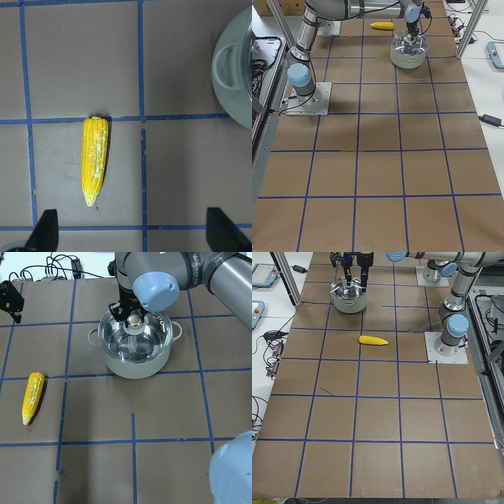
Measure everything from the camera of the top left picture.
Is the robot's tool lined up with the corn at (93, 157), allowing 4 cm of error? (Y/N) N
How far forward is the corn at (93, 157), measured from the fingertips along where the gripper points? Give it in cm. 30.4 cm
